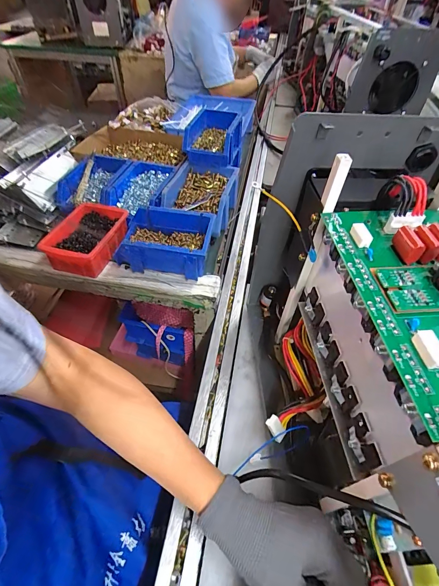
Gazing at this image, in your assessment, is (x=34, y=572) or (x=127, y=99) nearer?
(x=34, y=572)

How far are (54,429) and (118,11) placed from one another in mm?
2259

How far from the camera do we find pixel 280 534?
0.263 m

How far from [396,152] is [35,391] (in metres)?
0.458

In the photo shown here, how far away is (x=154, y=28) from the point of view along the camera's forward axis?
1658mm

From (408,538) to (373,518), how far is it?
0.027 meters

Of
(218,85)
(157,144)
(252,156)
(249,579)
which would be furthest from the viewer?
(218,85)

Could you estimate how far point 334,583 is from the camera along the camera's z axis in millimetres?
235

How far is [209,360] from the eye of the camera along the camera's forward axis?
1.495ft

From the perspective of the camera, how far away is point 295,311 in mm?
404

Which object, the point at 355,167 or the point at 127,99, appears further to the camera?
the point at 127,99

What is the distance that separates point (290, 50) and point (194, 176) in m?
1.018

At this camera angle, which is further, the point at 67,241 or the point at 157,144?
the point at 157,144

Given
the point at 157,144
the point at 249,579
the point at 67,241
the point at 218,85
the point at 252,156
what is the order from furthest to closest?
the point at 218,85 → the point at 252,156 → the point at 157,144 → the point at 67,241 → the point at 249,579

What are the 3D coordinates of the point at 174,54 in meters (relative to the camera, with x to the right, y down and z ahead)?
(-0.168, -0.884, 1.129)

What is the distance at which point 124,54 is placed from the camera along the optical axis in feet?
5.163

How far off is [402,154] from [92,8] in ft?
6.497

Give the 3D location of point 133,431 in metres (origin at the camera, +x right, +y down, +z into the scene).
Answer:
(-0.086, 0.139, 0.305)

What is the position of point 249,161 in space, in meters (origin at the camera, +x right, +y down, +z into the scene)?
(0.088, -0.381, 0.882)

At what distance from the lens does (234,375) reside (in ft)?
1.476

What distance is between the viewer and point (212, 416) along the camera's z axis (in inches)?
16.08

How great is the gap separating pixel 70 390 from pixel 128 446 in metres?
0.081

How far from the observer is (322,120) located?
0.990 feet
